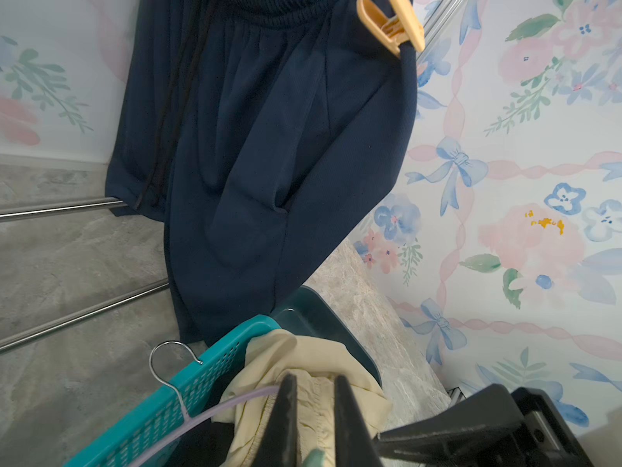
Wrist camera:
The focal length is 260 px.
Prompt: Depth estimate for the navy shorts at 258,162, please.
A) 24.4 centimeters B) 162.1 centimeters C) 86.2 centimeters D) 45.9 centimeters
Response: A)

Prompt: Using depth, how far is the navy shorts at 258,162 from pixel 162,194?
A) 15.9 centimeters B) 25.5 centimeters
Response: B)

Prompt: Depth estimate for pixel 226,186, please.
A) 62.4 centimeters B) 28.4 centimeters C) 12.9 centimeters
Response: B)

